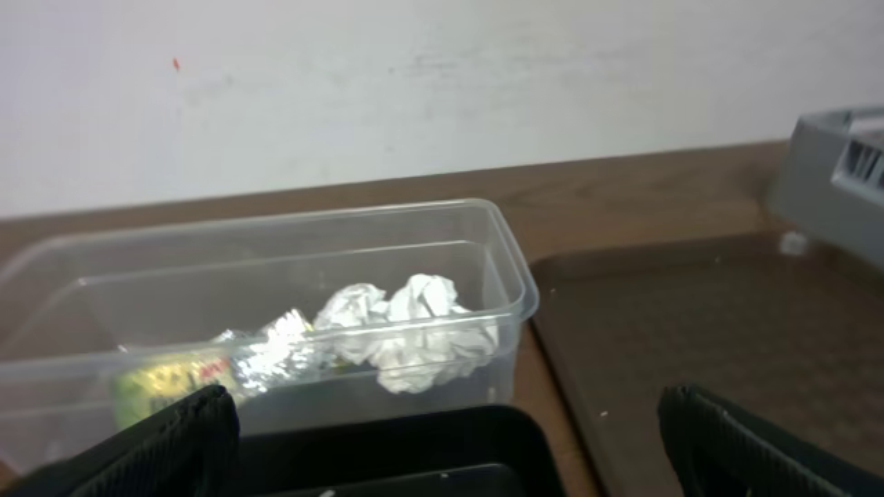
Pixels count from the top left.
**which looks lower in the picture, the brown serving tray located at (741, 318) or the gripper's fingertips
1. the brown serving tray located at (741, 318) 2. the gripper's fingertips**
2

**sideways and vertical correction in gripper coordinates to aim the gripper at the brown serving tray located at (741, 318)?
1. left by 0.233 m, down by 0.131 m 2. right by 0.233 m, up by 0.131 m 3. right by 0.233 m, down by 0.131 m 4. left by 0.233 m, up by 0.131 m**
3

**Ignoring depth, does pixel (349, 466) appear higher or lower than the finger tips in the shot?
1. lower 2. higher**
1

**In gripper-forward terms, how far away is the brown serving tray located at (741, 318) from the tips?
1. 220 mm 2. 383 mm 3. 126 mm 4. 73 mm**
1

